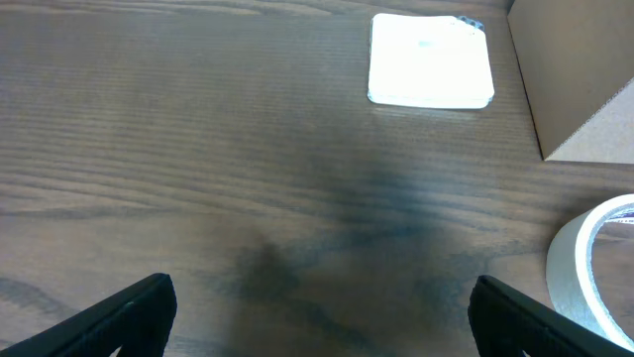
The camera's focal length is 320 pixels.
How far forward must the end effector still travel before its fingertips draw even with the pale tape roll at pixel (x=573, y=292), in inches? 1.4
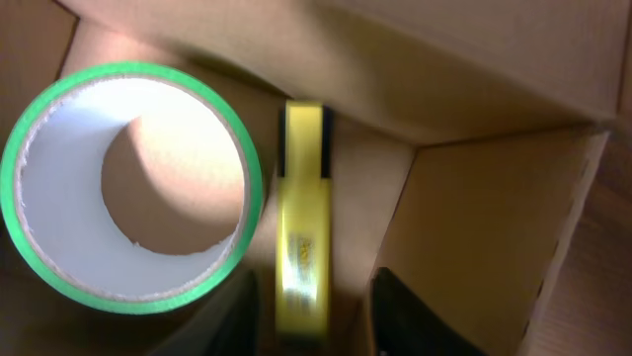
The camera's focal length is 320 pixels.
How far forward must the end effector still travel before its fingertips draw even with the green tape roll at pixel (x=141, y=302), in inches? 0.5
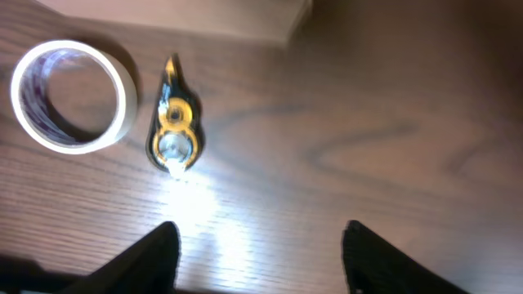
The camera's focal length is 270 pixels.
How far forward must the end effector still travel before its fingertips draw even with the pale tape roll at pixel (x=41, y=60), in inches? 5.6
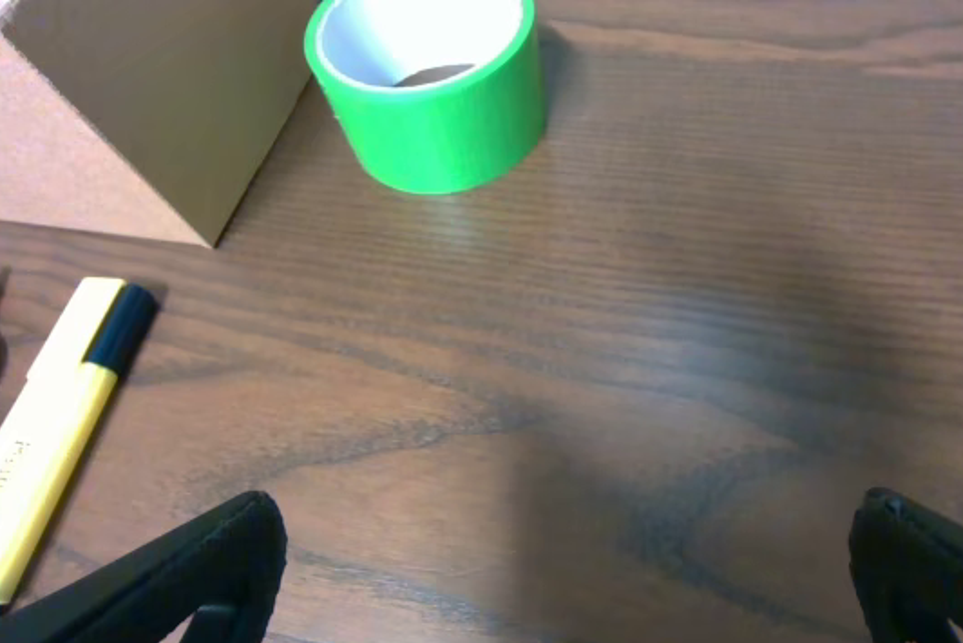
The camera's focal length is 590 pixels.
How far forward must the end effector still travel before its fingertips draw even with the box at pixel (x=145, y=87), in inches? 5.3
